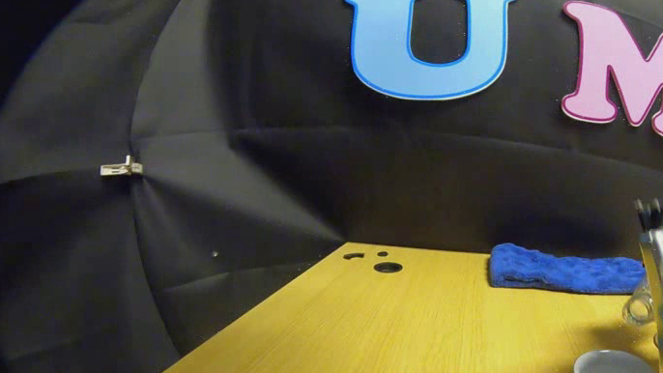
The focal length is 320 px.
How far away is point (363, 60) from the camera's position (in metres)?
0.552

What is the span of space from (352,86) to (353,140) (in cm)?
12.5

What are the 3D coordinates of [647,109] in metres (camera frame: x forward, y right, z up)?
(0.345, 0.578, 0.222)

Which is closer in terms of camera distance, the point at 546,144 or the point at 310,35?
the point at 546,144

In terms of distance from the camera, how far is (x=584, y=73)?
0.399 m

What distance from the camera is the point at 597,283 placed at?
0.351 meters

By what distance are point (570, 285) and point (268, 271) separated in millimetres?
645

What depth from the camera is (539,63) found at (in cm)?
43.8

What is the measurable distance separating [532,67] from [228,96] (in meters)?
0.632

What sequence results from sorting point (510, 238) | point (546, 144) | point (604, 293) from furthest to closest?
point (510, 238) → point (546, 144) → point (604, 293)

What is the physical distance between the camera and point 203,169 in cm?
66.3

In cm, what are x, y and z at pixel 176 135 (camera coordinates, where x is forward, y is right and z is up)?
(63.3, -36.2, 14.2)

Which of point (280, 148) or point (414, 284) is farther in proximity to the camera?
point (280, 148)

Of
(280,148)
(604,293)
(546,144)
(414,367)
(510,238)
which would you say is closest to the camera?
(414,367)

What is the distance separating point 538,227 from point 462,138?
0.871ft

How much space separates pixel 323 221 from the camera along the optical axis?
71.8 centimetres

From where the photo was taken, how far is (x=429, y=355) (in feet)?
0.884

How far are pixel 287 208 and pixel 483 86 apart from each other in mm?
509

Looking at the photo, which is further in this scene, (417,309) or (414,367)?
(417,309)

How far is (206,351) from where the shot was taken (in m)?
0.296

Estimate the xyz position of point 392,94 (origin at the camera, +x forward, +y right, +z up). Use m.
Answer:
(0.546, 0.103, 0.198)

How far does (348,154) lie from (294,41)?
31.3 centimetres

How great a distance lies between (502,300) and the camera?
1.250 feet
